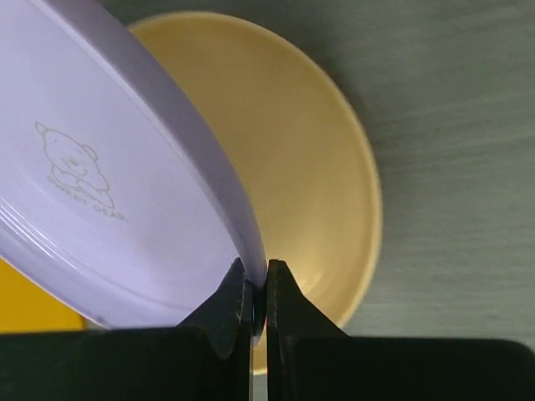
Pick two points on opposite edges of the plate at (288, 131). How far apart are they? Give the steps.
Actual span: about 14.7 cm
Opposite edges: (207, 12), (369, 282)
Span in the image = sqrt((369 - 207)^2 + (282 - 12)^2) = 315 px
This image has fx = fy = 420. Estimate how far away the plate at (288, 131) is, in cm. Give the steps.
Depth = focal length * actual span / span in the image = 420 * 14.7 / 315 = 19.6 cm
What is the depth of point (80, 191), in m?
0.173
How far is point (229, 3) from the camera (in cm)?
21.9
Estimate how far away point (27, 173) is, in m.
0.181
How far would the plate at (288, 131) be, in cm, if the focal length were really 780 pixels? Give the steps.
Depth = focal length * actual span / span in the image = 780 * 14.7 / 315 = 36.4 cm
